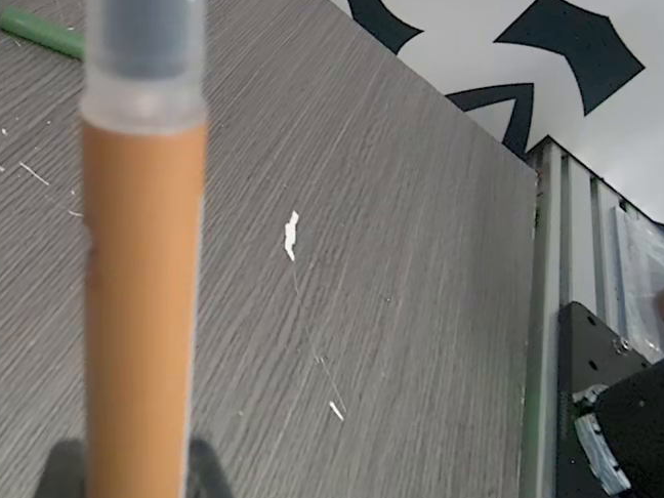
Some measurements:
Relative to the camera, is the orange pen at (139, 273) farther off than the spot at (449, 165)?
no
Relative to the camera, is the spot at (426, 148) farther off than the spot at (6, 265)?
yes
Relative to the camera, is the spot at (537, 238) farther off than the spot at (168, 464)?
yes
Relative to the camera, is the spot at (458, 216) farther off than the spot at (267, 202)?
yes
